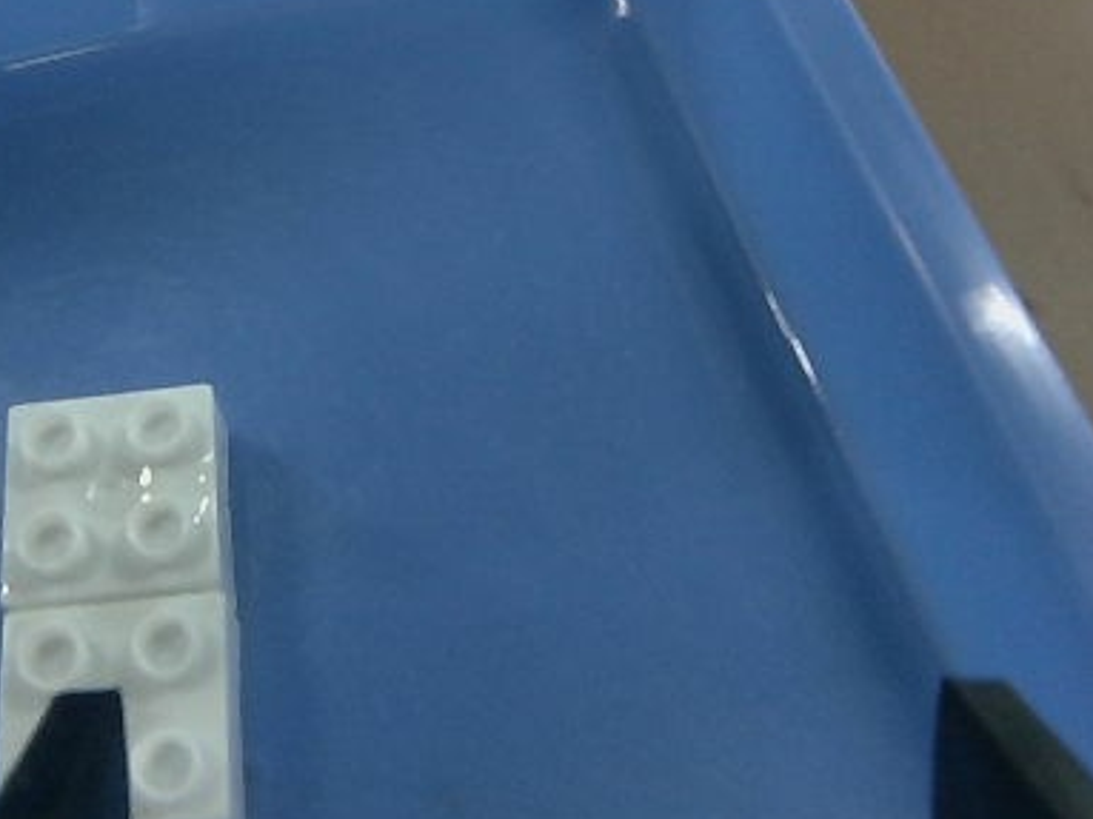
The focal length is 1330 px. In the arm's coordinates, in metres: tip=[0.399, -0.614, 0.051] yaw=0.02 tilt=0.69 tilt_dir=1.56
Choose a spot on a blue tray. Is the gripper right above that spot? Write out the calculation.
Blue tray: pixel (455, 121)
Going straight down, the gripper lands at: (498, 793)
Offset right in the picture ≈ -0.004 m
Offset up in the picture ≈ 0.123 m
Picture right, in the arm's axes = (cos(yaw), sin(yaw)) = (cos(0.02), sin(0.02)) = (1.000, 0.020)
Picture up, in the arm's axes = (-sin(yaw), cos(yaw)) = (-0.020, 1.000)
Move = offset right · picture right + offset up · picture up = -0.004 · (1.000, 0.020) + 0.123 · (-0.020, 1.000) = (-0.006, 0.123) m
Goal = tip + move = (0.399, -0.614) + (-0.006, 0.123) = (0.393, -0.491) m
Length of the move = √((-0.006)² + 0.123²) = 0.123 m
Lined up (within 0.02 m)? 0.123 ≥ 0.02, so no
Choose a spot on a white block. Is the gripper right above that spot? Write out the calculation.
White block: pixel (118, 477)
Going straight down, the gripper lands at: (498, 793)
Offset right in the picture ≈ -0.058 m
Offset up in the picture ≈ 0.042 m
Picture right, in the arm's axes = (cos(yaw), sin(yaw)) = (cos(0.02), sin(0.02)) = (1.000, 0.020)
Picture up, in the arm's axes = (-sin(yaw), cos(yaw)) = (-0.020, 1.000)
Move = offset right · picture right + offset up · picture up = -0.058 · (1.000, 0.020) + 0.042 · (-0.020, 1.000) = (-0.059, 0.041) m
Goal = tip + move = (0.399, -0.614) + (-0.059, 0.041) = (0.340, -0.573) m
Length of the move = √((-0.059)² + 0.041²) = 0.072 m
Lined up (within 0.02 m)? 0.072 ≥ 0.02, so no
